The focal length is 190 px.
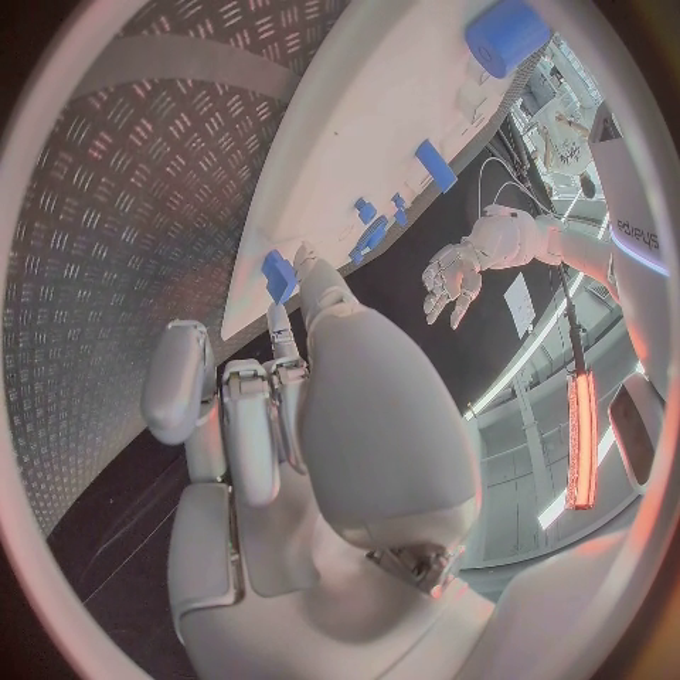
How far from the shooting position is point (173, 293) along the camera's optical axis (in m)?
0.080

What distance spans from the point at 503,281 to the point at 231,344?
1424mm

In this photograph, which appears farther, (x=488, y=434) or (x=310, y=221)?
(x=488, y=434)

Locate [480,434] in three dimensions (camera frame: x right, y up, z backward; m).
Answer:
(2.187, -1.137, -2.216)

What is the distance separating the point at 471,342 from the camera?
101.4 cm

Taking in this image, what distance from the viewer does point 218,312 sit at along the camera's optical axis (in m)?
0.135

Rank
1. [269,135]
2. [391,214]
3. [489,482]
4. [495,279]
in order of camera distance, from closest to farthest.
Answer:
[269,135]
[391,214]
[495,279]
[489,482]

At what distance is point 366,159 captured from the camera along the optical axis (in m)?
0.092

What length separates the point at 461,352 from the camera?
1.035 meters

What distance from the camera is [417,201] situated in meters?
0.429

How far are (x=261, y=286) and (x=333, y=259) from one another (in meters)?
0.144

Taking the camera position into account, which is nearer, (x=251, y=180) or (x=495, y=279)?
(x=251, y=180)

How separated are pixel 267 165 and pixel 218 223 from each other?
1.22 inches

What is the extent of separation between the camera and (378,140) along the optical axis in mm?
83

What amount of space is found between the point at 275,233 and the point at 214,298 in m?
0.058

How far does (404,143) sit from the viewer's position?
100 millimetres

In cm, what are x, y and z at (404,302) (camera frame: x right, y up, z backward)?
(40.2, 16.8, -104.1)

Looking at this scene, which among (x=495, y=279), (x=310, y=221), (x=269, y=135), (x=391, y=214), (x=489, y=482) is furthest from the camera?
(x=489, y=482)

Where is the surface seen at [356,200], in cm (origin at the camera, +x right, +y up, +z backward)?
(1.7, 8.6, -13.2)

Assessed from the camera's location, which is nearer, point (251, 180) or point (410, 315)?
point (251, 180)

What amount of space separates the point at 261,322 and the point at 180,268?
0.165 metres

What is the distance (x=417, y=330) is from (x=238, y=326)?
3.456 ft

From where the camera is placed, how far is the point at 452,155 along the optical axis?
24.2 centimetres
